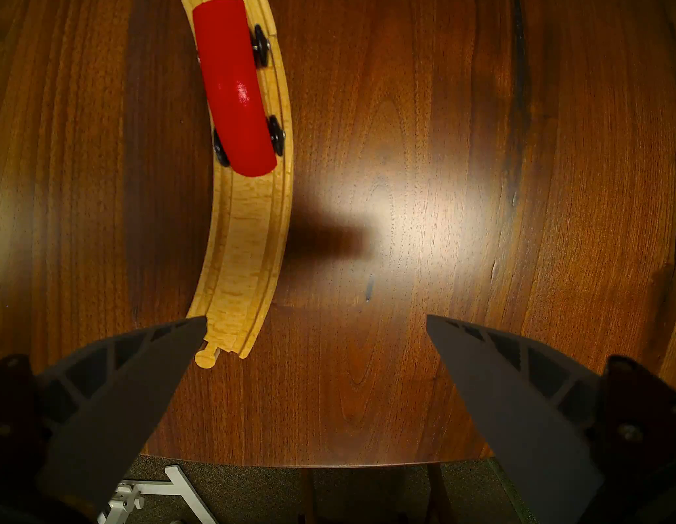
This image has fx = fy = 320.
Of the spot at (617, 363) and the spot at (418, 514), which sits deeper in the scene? The spot at (418, 514).
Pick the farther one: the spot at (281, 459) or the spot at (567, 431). The spot at (281, 459).
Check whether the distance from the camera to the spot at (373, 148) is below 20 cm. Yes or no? Yes.
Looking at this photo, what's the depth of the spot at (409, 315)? 19.4 cm.
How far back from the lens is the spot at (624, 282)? 20.6 cm.
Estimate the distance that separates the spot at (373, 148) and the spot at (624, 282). 20.5 cm.
